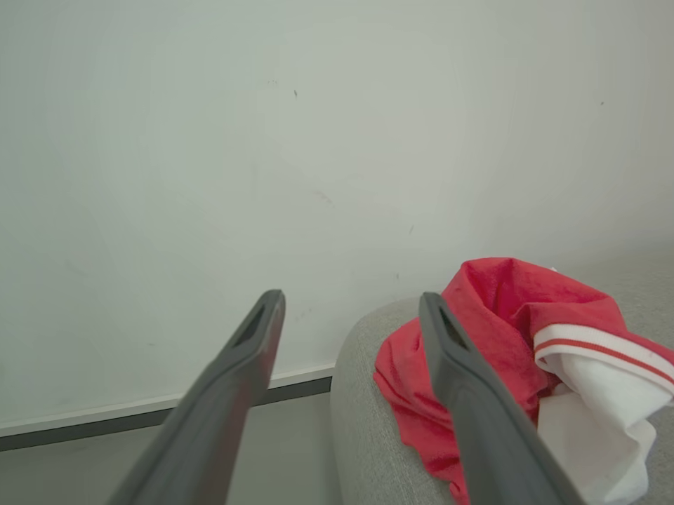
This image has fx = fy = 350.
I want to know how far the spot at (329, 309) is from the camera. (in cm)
approximately 68.9 centimetres

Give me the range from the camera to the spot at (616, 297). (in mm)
approximately 338 millimetres

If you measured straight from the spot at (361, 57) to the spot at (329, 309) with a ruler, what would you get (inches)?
approximately 17.3 inches

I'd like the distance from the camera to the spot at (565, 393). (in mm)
approximately 194 millimetres

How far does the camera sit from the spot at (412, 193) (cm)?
approximately 62.2 centimetres

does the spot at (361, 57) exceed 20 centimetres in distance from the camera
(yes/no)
yes

